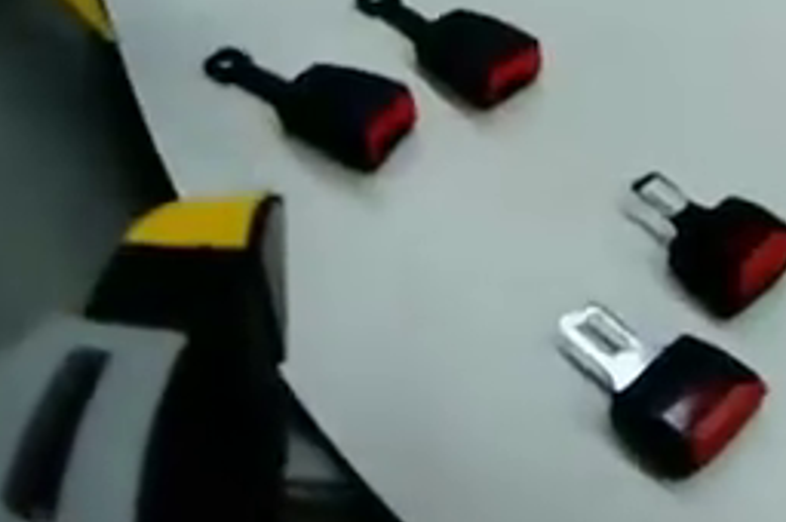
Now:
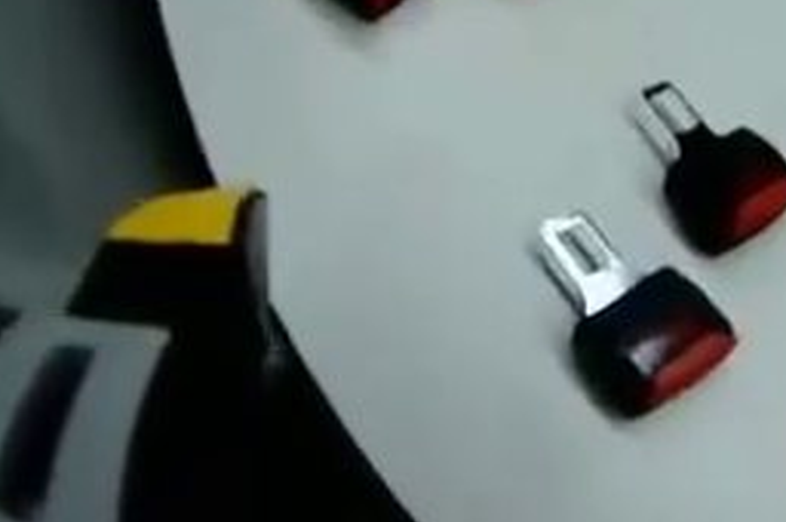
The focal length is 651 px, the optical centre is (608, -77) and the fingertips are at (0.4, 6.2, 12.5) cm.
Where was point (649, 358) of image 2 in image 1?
[683, 417]
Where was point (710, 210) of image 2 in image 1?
[716, 276]
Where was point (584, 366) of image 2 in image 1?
[627, 439]
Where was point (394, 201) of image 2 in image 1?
[420, 327]
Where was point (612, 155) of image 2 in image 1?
[614, 246]
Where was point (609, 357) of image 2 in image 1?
[645, 424]
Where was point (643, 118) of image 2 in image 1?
[636, 208]
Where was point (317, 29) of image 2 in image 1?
[321, 188]
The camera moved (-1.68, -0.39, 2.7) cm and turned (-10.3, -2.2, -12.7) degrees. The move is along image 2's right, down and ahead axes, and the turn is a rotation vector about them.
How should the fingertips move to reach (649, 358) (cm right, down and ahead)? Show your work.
Match in image 1: (683, 417)
Lens distortion: too large to triangulate
Depth ≈ 19.2 cm
Right of the camera ≈ 1.5 cm
Down from the camera ≈ 15.4 cm
Offset = (right, down, depth) - fingertips = (1.5, 15.4, 19.2) - (0.4, 6.2, 12.5) = (1.1, 9.2, 6.7) cm
Between the fingers? no
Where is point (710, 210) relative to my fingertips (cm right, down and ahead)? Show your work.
Match in image 1: (716, 276)
Lens distortion: too large to triangulate
Depth ≈ 25.3 cm
Right of the camera ≈ 4.3 cm
Down from the camera ≈ 12.1 cm
Offset = (right, down, depth) - fingertips = (4.3, 12.1, 25.3) - (0.4, 6.2, 12.5) = (3.9, 5.9, 12.8) cm
Between the fingers? no
